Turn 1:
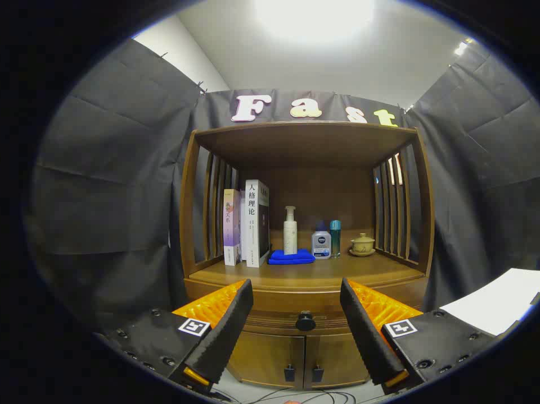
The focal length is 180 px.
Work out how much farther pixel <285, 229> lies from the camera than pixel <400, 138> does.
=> 8.5 in
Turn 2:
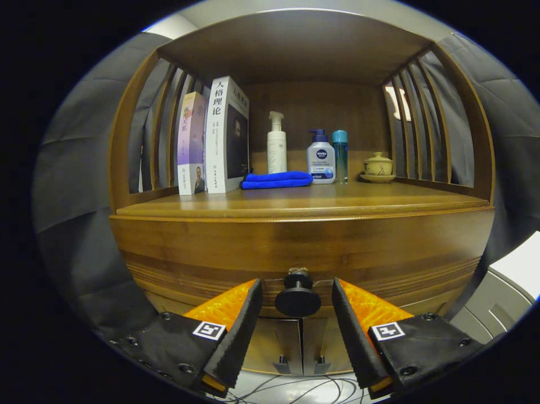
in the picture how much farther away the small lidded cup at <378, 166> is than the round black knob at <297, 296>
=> 9.4 in
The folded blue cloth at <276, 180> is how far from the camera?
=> 13.4 in
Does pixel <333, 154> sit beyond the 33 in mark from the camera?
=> no
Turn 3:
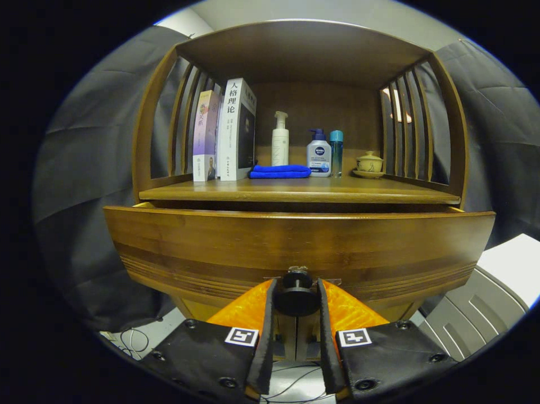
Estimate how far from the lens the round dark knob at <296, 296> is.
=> 4.4 in
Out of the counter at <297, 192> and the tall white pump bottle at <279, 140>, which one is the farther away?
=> the tall white pump bottle
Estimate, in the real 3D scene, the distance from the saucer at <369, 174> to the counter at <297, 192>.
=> 11.6 in
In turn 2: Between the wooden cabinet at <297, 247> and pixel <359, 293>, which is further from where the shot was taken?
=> the wooden cabinet at <297, 247>
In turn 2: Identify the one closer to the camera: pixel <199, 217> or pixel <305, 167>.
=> pixel <199, 217>
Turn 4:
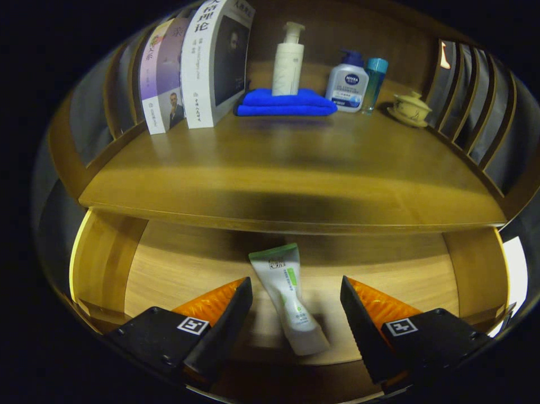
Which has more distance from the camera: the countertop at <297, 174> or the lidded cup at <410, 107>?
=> the lidded cup
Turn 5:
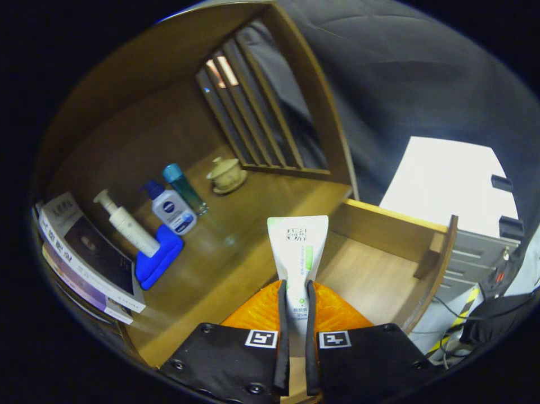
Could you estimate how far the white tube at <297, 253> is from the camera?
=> 5.4 in
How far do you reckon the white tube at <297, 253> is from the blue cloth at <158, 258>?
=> 10.7 in
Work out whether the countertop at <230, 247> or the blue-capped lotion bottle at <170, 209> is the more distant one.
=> the blue-capped lotion bottle
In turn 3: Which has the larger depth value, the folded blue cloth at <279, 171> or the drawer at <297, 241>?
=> the folded blue cloth
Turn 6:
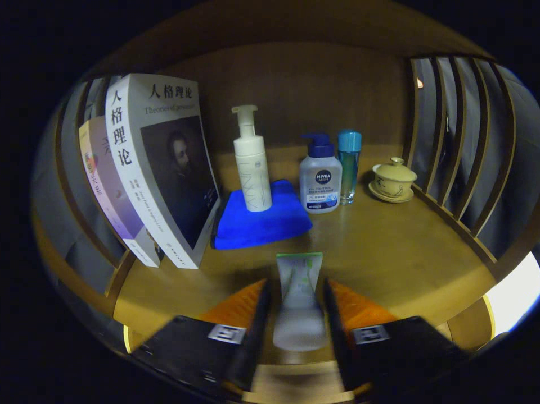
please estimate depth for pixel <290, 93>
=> 10.4 in
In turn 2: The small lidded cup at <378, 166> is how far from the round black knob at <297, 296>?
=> 14.4 in
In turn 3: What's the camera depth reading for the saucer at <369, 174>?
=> 16.1 in
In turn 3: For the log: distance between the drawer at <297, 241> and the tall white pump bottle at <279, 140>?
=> 14.0 in
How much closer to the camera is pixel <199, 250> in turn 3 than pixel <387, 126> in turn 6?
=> 4.6 in
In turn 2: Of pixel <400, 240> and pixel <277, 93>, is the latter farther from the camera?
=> yes
